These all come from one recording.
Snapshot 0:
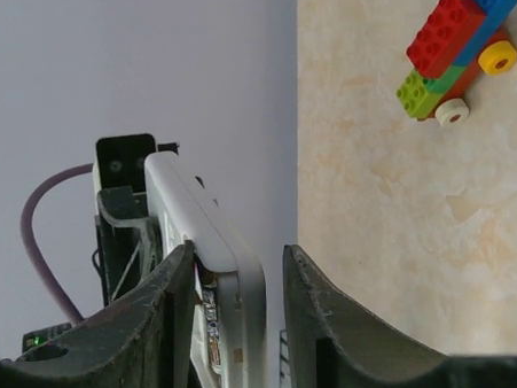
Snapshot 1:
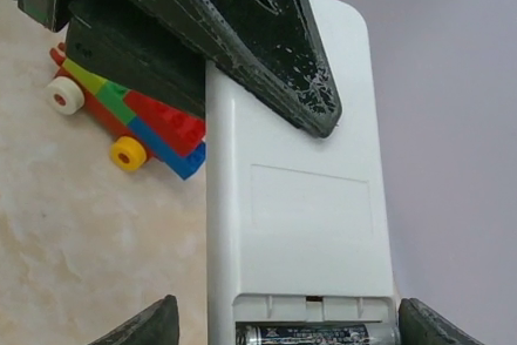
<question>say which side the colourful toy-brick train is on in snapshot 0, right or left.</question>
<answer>right</answer>
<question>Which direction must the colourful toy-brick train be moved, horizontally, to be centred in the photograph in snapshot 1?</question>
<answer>right</answer>
